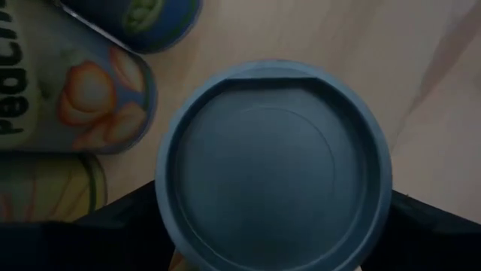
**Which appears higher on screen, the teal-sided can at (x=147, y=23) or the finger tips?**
the teal-sided can at (x=147, y=23)

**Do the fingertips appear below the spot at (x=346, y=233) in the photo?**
no

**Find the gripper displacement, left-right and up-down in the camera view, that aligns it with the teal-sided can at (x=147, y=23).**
left 2.3 in, up 2.7 in

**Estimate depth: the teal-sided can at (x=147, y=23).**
4.8 in

